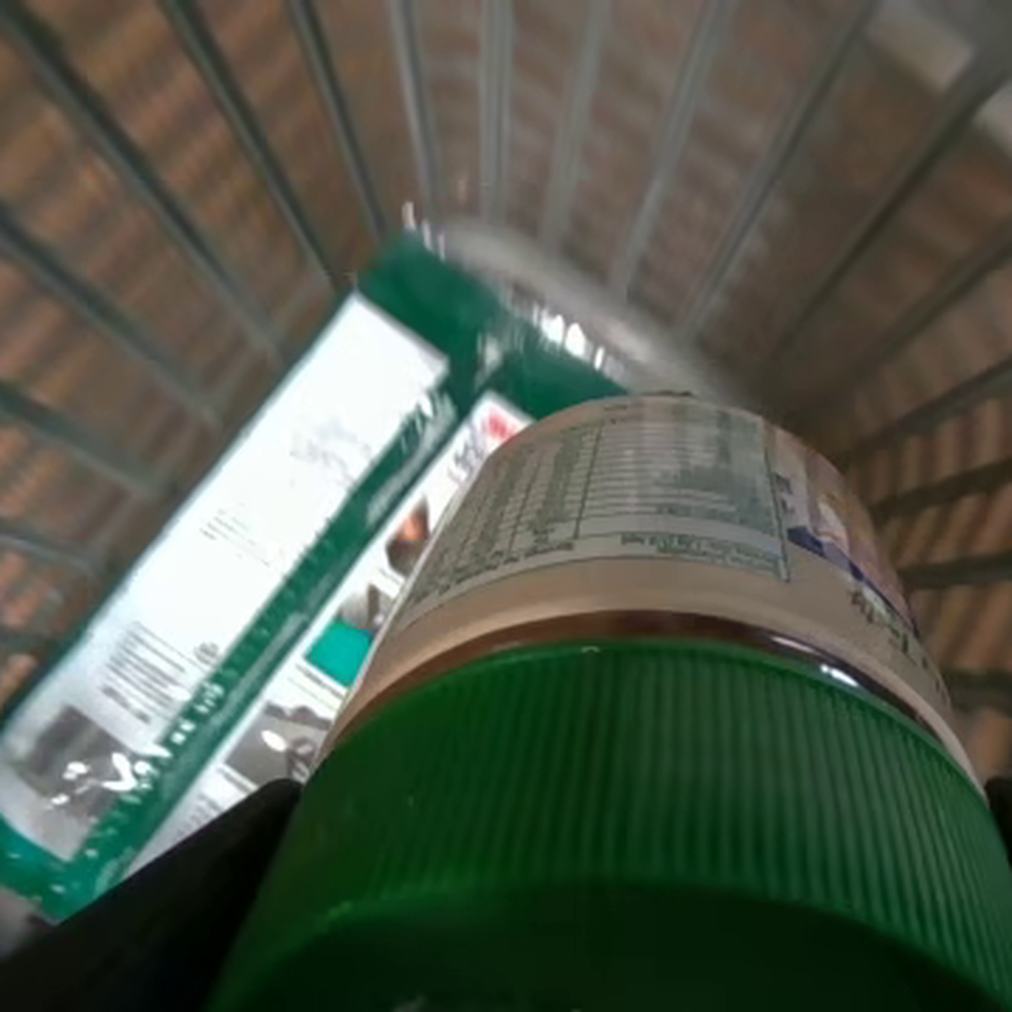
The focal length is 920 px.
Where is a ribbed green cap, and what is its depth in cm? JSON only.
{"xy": [631, 825], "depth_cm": 6.0}
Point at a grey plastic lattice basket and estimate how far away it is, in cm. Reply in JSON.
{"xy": [974, 229], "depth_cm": 25.5}
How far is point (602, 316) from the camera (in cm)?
40.1
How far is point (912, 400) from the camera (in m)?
0.321
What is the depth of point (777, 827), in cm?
6.2
